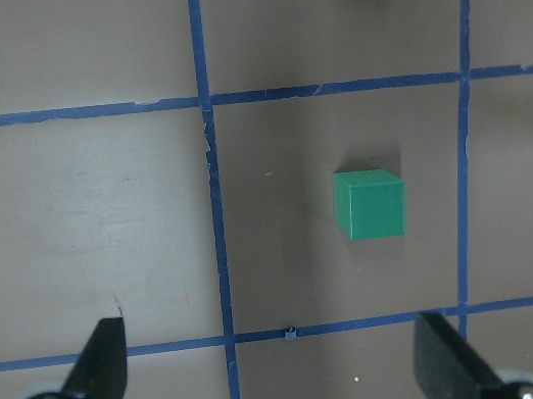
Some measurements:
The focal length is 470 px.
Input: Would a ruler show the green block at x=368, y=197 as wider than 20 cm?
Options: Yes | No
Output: No
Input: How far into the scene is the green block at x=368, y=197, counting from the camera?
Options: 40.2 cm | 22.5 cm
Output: 40.2 cm
